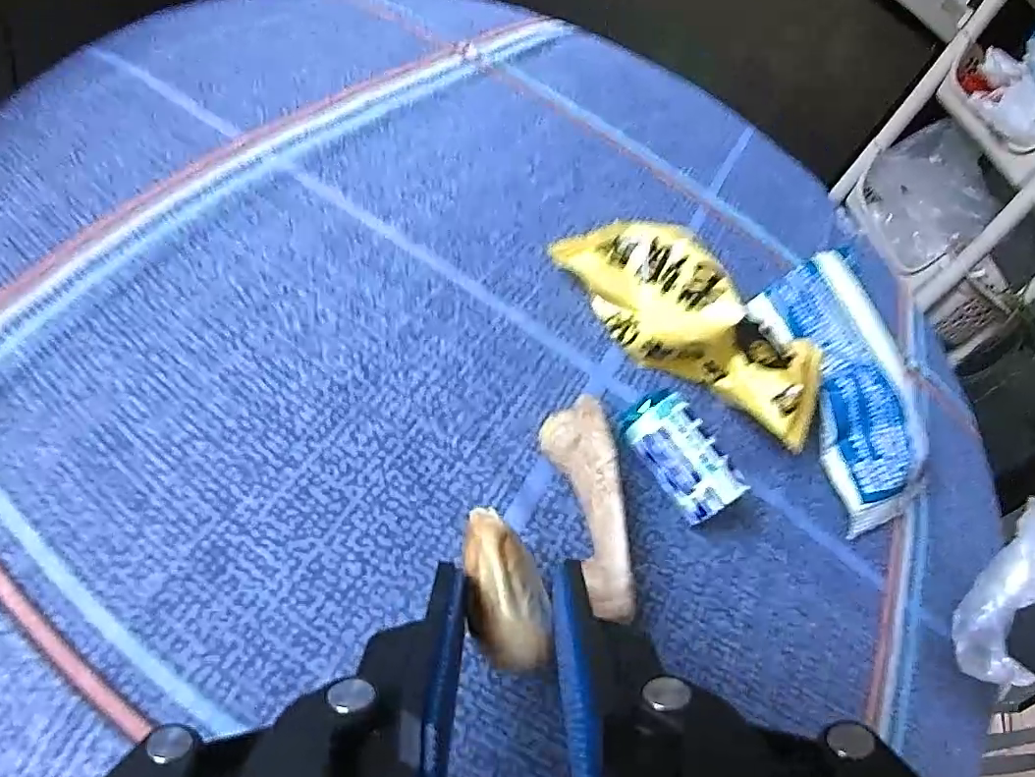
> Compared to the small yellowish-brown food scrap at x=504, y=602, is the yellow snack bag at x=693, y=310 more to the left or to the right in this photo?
right
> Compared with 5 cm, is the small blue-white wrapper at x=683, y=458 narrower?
yes
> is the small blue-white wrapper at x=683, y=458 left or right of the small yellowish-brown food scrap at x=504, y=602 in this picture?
right
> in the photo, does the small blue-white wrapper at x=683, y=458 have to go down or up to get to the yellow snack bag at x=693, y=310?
up
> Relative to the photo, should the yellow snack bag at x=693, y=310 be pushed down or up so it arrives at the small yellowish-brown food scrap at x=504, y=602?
down
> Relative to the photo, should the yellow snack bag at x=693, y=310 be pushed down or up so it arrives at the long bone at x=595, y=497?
down
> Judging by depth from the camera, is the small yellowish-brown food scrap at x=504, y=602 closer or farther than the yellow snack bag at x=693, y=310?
closer
